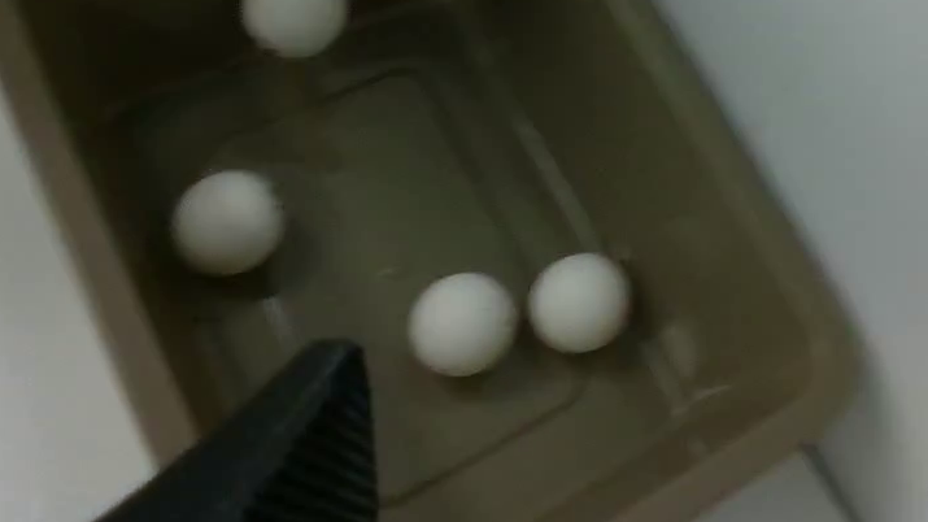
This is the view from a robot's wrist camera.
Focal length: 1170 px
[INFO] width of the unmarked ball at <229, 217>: 0.042 meters
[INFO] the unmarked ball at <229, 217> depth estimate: 0.466 meters
